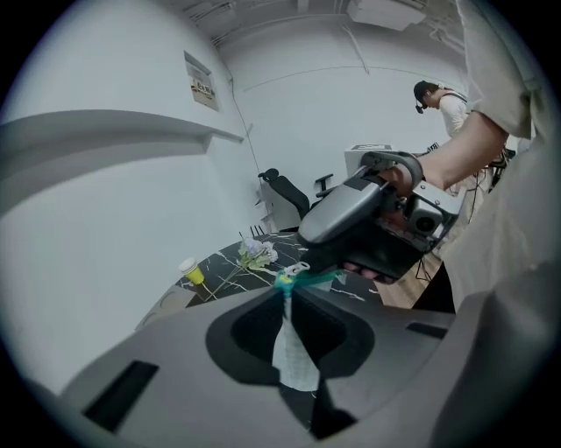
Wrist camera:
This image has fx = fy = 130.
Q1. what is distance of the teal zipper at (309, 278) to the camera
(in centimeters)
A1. 10.9 centimeters

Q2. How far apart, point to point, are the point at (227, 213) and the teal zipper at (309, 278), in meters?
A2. 1.149 meters

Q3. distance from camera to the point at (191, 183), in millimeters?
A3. 763 millimeters

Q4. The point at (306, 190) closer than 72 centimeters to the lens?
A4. No

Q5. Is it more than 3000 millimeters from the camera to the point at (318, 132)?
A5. No

